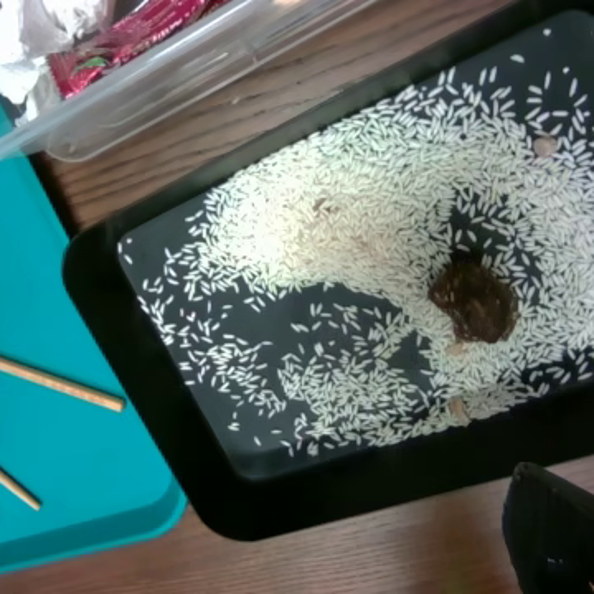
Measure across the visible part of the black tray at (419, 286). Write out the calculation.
Real size ~ 20.0 cm
Endpoints: (360, 84), (476, 481)
Size in the image = sqrt((476 - 360)**2 + (481 - 84)**2) = 414 px
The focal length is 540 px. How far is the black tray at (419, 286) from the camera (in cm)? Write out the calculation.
Depth = focal length * real size / size in the image = 540 * 20.0 / 414 = 26.1 cm
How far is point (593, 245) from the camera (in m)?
0.24
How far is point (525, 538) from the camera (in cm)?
8.8
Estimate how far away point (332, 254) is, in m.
0.27
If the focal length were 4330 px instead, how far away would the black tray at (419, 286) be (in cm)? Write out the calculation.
Depth = focal length * real size / size in the image = 4330 * 20.0 / 414 = 209.2 cm
